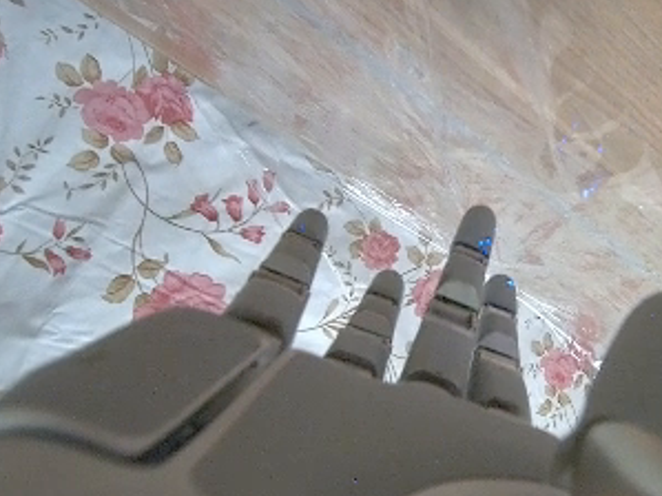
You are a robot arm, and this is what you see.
So is the point at (561, 105) further from the camera than 42 cm, would you say?
nope
So is the point at (404, 271) further from the camera than 20 cm, would you say?
yep
So is the point at (63, 47) further from the camera than 20 cm, would you say?
yep
So is the point at (47, 282) further from the camera than 100 cm, would you say?
nope
So is the point at (401, 49) further from the camera than 12 cm, would you say?
yep
So is the point at (240, 129) further from the camera than 30 cm, would you say?
yep
How far apart, point to point, are the point at (404, 271) and the point at (63, 47)?
39.5 cm
what's the real distance the point at (319, 140) to the point at (47, 282)
29.0 cm
